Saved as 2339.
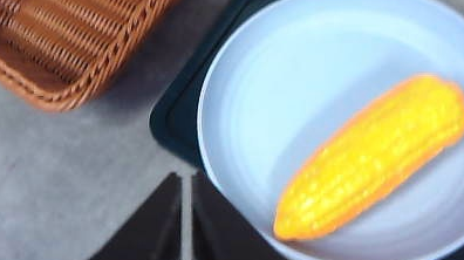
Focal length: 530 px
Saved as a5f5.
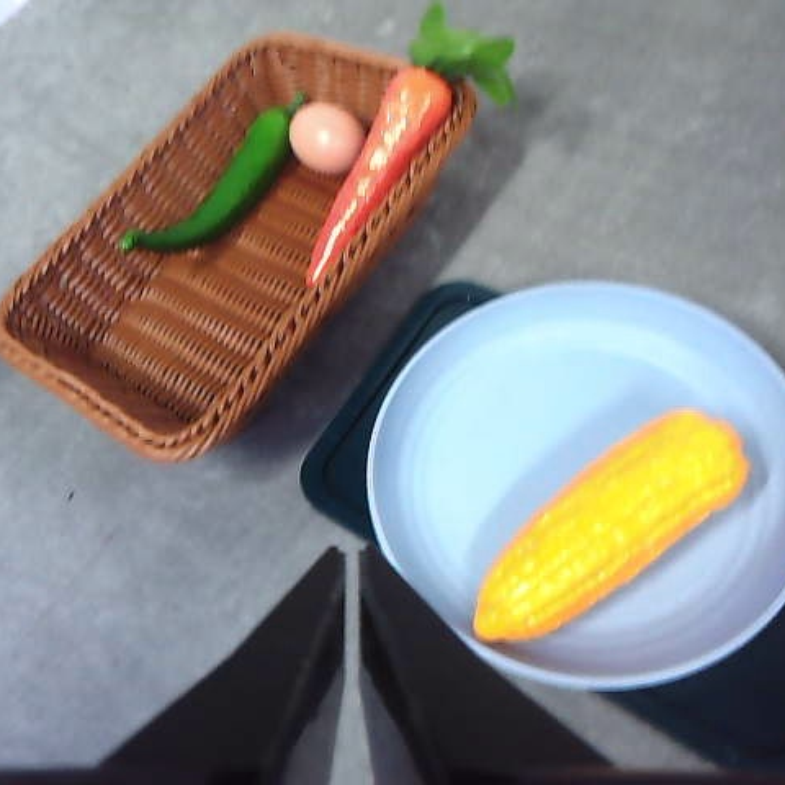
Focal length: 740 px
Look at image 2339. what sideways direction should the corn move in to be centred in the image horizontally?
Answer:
left
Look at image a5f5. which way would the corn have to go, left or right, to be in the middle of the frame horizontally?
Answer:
left
